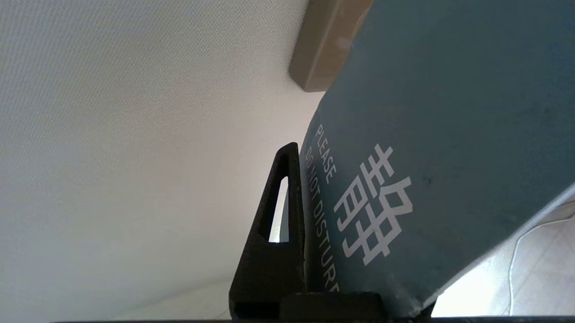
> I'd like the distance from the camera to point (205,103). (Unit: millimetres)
Roughly 209 mm from the viewpoint.
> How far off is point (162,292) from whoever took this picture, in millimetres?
783 mm from the camera.
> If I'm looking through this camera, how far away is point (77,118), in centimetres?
17.6 cm, roughly.
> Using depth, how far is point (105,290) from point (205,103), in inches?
It comes to 20.7 in.
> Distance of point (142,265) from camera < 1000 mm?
Yep.
